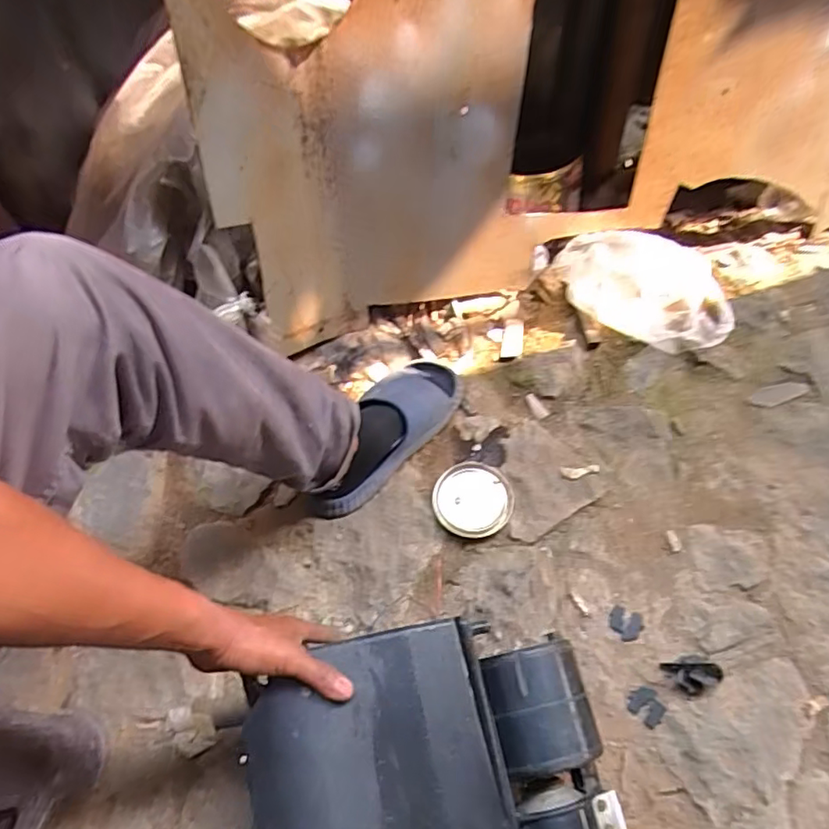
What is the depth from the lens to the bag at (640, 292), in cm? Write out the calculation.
Opposite edges: (556, 254), (735, 325)
True span across the view ≈ 30.9 cm
Span in pixels = sqrt((735 - 556)^2 + (325 - 254)^2) = 193 px
Focal length ≈ 580 px
Distance = focal length * true span / span in pixels = 580 * 30.9 / 193 = 92.9 cm
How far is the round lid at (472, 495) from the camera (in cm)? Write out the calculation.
Opposite edges: (431, 500), (513, 500)
True span across the view ≈ 11.4 cm
Span in pixels = 513 - 431 = 82 px
Distance = focal length * true span / span in pixels = 580 * 11.4 / 82 = 80.6 cm
